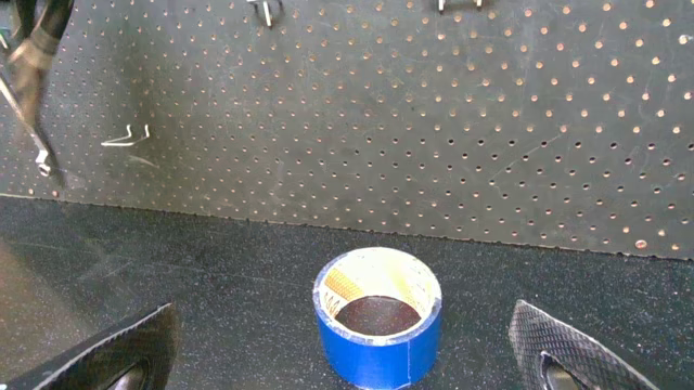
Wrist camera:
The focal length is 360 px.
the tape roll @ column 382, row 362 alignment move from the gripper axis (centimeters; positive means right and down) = [2.2, 12.3]
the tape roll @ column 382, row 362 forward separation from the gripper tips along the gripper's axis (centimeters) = 7.5
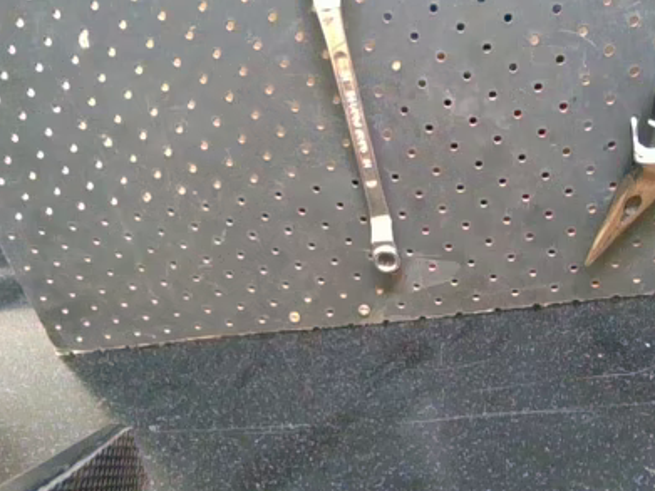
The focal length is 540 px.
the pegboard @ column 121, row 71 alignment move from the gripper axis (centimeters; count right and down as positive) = [-18.1, -2.8]
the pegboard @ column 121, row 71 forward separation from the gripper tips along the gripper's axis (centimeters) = 26.2
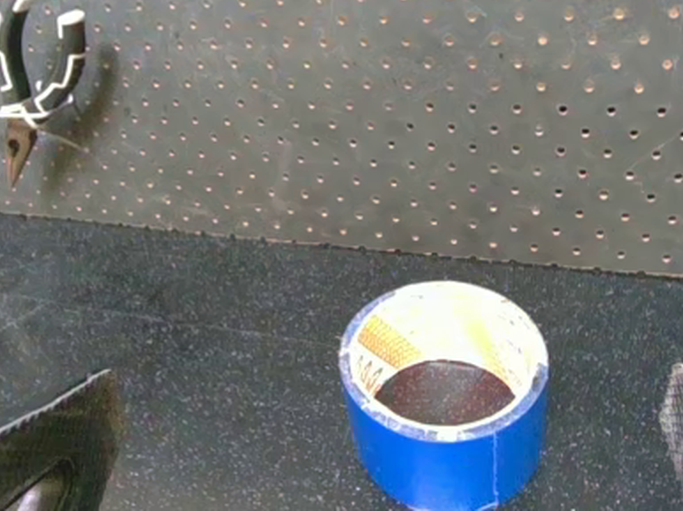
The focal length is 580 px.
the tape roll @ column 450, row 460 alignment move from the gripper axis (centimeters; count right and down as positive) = [2.0, 11.9]
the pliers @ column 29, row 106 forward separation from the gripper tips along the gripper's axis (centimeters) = 30.5
